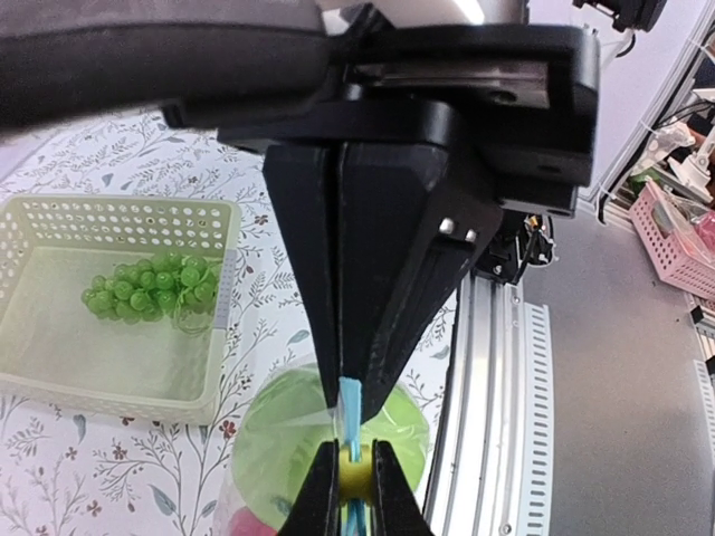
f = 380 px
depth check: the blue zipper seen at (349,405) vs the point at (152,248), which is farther point at (152,248)
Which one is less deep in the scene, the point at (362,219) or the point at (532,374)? point at (362,219)
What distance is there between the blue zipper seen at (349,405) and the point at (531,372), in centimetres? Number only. 37.2
